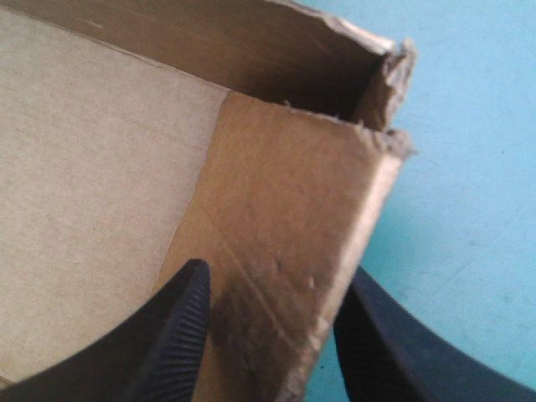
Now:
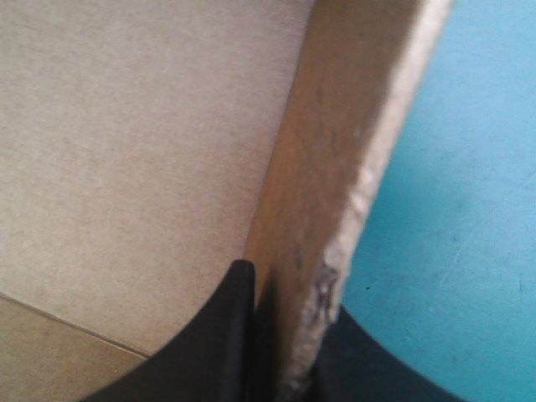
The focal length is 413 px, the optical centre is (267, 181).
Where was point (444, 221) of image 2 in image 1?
hidden
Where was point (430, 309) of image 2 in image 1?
hidden
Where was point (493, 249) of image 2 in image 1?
hidden
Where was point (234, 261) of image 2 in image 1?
on the gripper
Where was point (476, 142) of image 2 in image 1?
[413, 240]
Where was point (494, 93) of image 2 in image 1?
[427, 201]
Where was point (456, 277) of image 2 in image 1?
hidden
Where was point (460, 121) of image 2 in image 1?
[400, 222]
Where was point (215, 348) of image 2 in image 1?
on the gripper
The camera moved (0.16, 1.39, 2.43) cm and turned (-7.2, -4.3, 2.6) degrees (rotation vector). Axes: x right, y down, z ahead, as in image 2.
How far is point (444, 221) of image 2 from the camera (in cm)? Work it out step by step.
Same point in image 1: hidden, so can't triangulate
Estimated depth ≈ 15.9 cm
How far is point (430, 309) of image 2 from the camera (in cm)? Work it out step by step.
Same point in image 1: hidden, so can't triangulate
Estimated depth ≈ 16.8 cm
